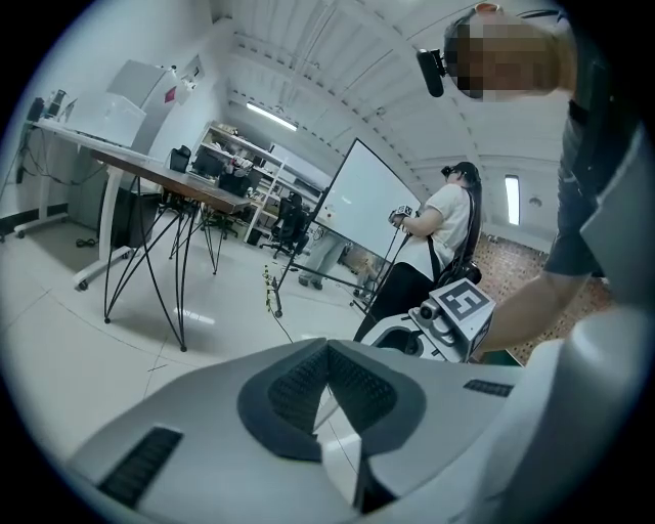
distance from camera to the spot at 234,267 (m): 2.12
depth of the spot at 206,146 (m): 3.28
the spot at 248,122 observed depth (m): 3.95
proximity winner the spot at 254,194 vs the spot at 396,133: spot at 396,133
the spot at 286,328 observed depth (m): 1.52
